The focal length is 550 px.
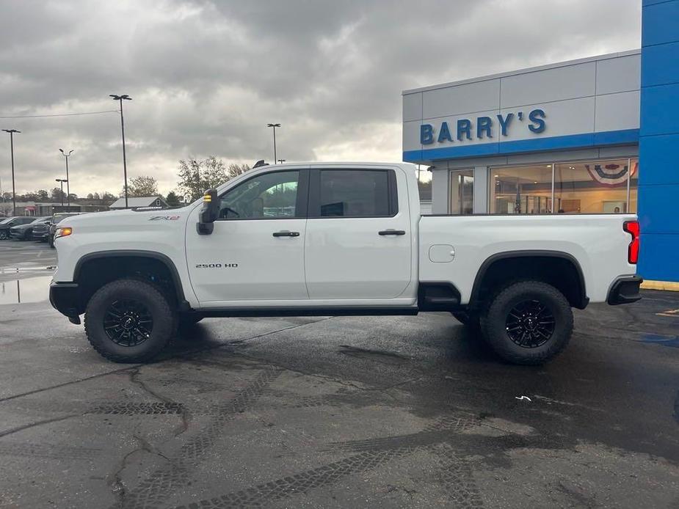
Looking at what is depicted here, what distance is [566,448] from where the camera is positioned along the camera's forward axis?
378cm

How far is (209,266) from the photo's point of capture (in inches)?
223

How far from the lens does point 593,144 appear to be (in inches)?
564

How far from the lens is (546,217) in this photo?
5.59 meters

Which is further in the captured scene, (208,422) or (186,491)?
(208,422)

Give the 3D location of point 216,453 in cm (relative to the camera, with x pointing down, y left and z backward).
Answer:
(133, 82, -367)

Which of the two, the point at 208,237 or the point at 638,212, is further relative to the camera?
the point at 638,212

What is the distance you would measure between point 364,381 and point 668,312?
6170 mm

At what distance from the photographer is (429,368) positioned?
5680mm

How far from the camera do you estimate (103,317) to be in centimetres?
574

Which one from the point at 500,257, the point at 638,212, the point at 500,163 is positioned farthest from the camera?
the point at 500,163

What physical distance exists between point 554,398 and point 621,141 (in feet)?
36.8

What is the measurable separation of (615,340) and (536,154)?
1011 cm

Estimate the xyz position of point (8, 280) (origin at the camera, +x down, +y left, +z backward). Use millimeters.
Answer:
(634, 8052, -13414)

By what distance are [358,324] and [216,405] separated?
11.9ft

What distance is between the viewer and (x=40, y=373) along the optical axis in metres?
5.46

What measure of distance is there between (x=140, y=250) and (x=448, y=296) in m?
3.19

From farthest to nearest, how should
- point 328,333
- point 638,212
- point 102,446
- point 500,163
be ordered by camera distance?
1. point 500,163
2. point 638,212
3. point 328,333
4. point 102,446

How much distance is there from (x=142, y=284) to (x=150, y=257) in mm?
331

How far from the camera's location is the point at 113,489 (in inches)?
126

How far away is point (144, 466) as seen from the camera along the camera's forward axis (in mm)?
3500

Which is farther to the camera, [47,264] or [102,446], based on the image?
[47,264]

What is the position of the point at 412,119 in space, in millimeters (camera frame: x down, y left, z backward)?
(-4305, -2322, -17625)
